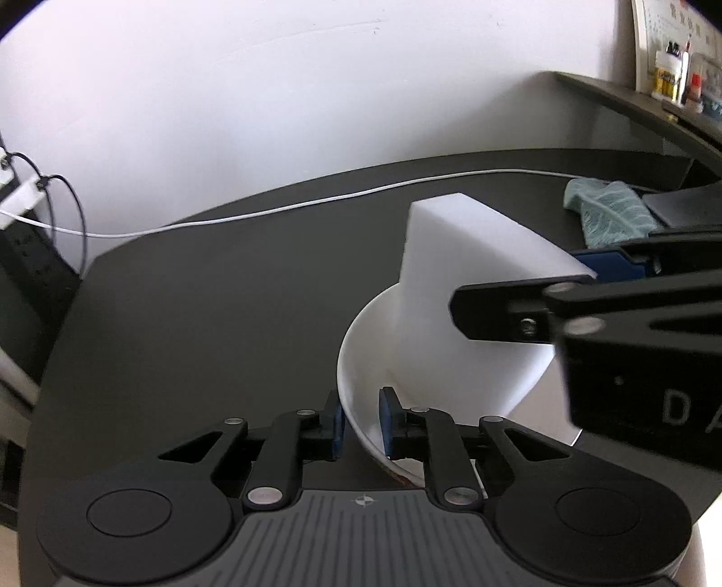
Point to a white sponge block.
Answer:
[456, 280]

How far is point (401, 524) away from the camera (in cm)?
5.4

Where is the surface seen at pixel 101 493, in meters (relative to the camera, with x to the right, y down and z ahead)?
(-0.056, 0.039, 0.050)

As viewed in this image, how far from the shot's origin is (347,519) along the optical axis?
5.5cm

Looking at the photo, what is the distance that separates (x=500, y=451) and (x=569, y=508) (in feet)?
0.091

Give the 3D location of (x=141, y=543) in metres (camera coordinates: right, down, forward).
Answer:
(-0.038, 0.040, 0.040)

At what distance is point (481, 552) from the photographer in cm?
4.4

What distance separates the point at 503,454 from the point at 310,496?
47 mm

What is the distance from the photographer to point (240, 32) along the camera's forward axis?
0.961 feet

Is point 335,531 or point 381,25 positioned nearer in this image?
point 335,531

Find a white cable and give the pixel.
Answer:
(317,201)

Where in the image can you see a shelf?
(632,104)

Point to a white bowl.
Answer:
(361, 361)

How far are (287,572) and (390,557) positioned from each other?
17 mm

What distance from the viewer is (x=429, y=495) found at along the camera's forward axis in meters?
0.063

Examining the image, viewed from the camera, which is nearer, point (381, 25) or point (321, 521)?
point (321, 521)

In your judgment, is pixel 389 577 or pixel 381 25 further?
pixel 381 25

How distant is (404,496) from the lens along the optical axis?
0.206ft

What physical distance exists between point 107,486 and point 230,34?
46.3cm

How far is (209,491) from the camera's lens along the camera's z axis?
59 millimetres

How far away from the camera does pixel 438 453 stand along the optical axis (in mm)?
79
